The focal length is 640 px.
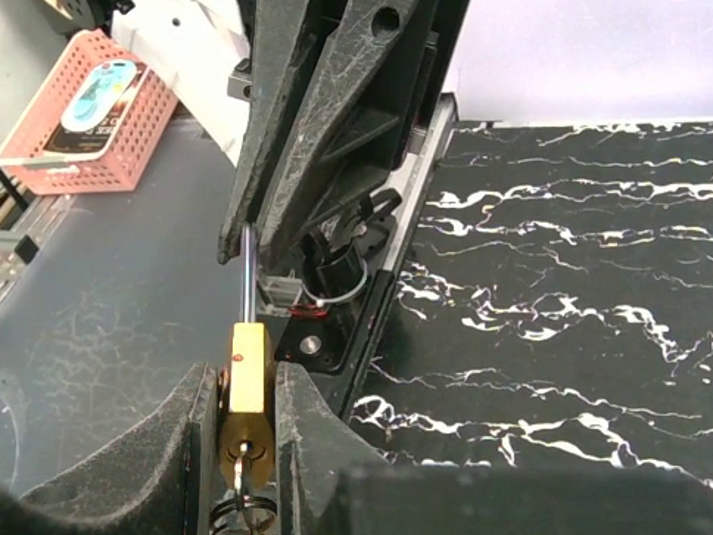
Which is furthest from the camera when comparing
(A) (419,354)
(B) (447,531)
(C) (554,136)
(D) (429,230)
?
(C) (554,136)

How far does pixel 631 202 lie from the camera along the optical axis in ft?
2.062

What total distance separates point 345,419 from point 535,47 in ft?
1.501

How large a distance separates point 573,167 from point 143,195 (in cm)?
53.1

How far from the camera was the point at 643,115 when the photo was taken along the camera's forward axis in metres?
0.711

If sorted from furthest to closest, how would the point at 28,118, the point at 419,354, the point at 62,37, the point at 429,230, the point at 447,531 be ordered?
1. the point at 62,37
2. the point at 28,118
3. the point at 429,230
4. the point at 419,354
5. the point at 447,531

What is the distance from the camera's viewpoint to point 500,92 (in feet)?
2.569

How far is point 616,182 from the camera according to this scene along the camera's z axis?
0.651 metres

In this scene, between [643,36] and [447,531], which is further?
[643,36]

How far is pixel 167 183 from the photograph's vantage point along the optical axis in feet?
2.787

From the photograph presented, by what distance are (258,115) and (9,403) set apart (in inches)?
23.95

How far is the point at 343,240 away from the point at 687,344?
27.9 cm

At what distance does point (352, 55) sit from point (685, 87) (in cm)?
63.6

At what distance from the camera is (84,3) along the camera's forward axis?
1.594 feet

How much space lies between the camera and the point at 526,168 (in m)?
0.693

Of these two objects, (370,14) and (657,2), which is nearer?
(370,14)

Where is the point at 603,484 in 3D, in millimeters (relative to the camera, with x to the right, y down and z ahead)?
(13, 12, 35)

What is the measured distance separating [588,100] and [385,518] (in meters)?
0.792

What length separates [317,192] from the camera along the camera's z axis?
21.0cm

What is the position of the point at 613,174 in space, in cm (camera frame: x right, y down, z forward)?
(24.7, -8.9, 65.8)

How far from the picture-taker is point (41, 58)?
7.974 ft

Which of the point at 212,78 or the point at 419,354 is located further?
the point at 419,354

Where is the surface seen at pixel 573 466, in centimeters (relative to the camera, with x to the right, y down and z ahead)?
(15.4, 14.3, 47.1)
